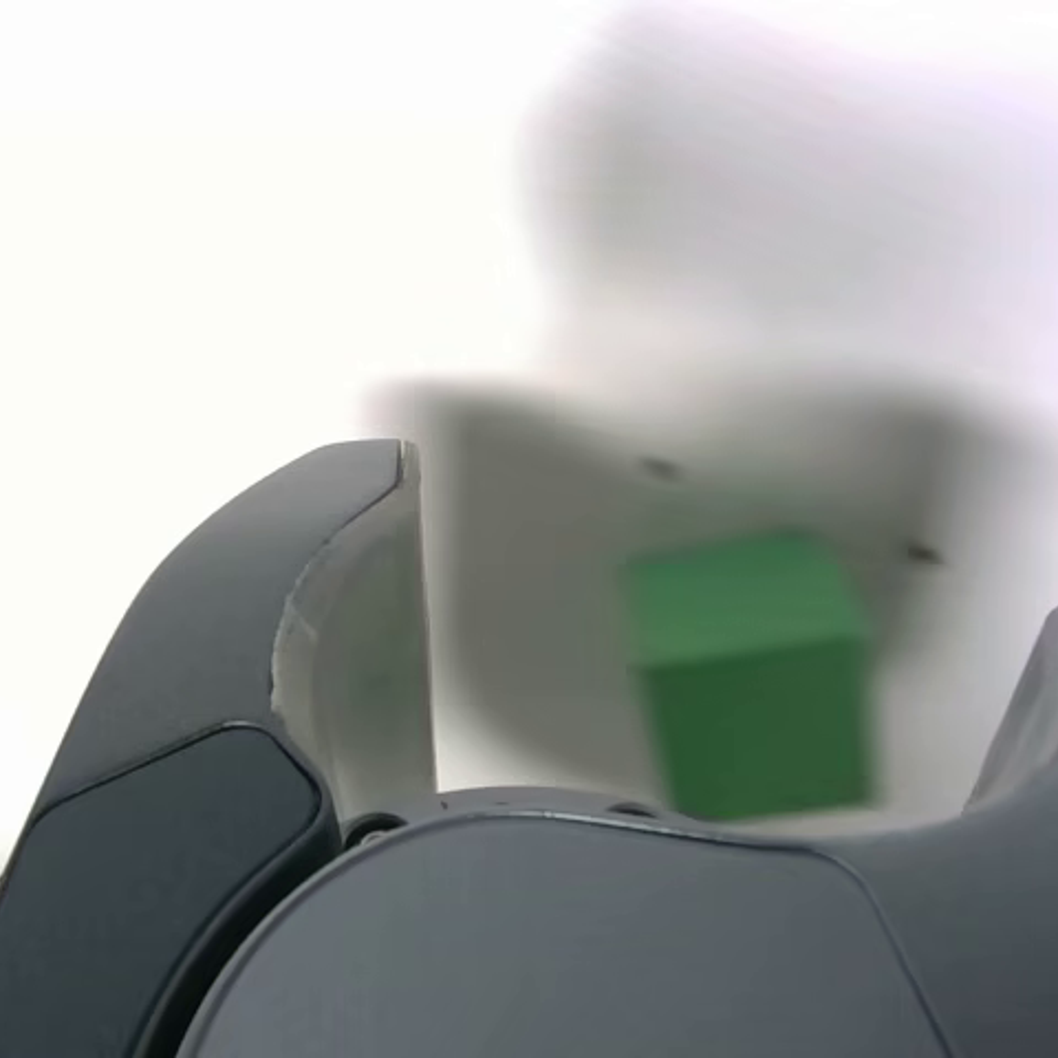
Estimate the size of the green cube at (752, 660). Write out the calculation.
Real size ≈ 5.6 cm
Opposite edges: (736, 540), (773, 815)
Size in pixels = sqrt((773 - 736)^2 + (815 - 540)^2) = 277 px
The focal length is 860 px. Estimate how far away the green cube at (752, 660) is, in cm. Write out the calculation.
Depth = focal length * real size / size in pixels = 860 * 5.6 / 277 = 17.4 cm
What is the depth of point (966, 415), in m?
0.166
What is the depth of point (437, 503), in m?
0.192
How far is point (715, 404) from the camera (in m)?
0.173
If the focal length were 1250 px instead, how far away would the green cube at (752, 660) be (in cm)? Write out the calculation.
Depth = focal length * real size / size in pixels = 1250 * 5.6 / 277 = 25.3 cm
